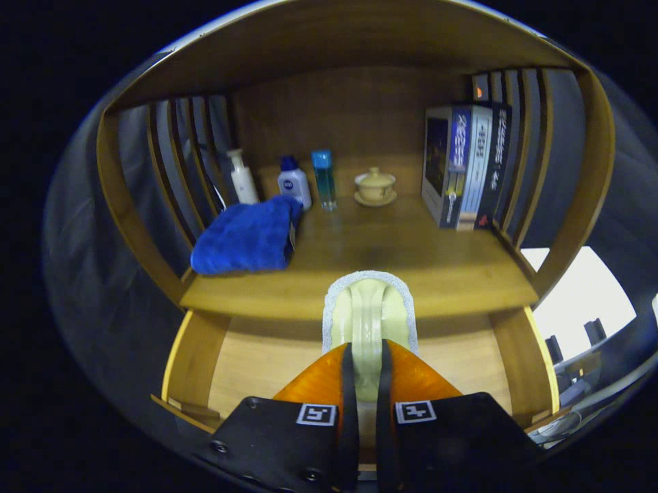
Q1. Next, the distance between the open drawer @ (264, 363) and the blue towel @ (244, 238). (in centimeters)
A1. 23.6

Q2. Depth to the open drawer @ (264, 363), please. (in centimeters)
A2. 32.0

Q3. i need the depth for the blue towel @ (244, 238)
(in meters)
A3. 0.328

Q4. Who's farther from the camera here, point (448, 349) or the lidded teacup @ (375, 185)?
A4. lidded teacup @ (375, 185)

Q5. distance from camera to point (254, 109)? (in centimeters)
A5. 41.6

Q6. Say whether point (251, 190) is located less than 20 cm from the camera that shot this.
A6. No

